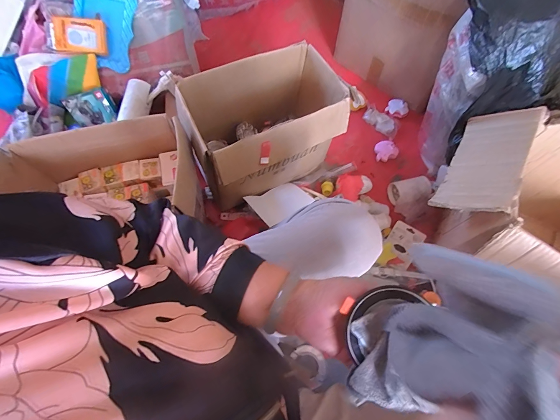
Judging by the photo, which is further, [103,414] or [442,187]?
[442,187]

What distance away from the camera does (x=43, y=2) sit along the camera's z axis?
0.898 metres

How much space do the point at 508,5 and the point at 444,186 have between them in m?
0.358

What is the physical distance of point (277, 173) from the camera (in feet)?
2.715

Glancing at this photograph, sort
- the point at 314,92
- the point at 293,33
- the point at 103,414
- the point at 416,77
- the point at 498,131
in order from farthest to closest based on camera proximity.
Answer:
the point at 293,33 → the point at 416,77 → the point at 314,92 → the point at 498,131 → the point at 103,414

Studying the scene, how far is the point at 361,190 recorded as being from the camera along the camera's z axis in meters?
0.926

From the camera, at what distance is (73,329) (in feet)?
0.586

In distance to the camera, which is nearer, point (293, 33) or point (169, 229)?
point (169, 229)

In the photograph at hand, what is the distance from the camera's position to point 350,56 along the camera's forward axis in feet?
3.642

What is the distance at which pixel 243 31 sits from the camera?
1225mm

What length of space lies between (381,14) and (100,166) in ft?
2.941

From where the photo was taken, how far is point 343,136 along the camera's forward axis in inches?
40.42

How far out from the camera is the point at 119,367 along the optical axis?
0.185m

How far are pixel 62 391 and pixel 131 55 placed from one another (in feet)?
3.289

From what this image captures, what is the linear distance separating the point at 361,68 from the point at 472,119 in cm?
50.2

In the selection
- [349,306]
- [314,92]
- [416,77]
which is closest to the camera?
[349,306]

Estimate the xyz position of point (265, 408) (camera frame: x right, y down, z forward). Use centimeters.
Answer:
(-1.1, 14.9, 22.5)

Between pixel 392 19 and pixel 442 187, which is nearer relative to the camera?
pixel 442 187

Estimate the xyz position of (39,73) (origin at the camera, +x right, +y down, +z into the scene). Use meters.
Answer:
(-0.705, -0.400, 0.878)

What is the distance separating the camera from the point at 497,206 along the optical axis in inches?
22.00

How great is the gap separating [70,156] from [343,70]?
0.979 m

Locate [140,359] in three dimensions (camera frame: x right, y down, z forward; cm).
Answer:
(-9.2, 9.9, 19.8)

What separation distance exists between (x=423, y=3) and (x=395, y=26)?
0.113 metres
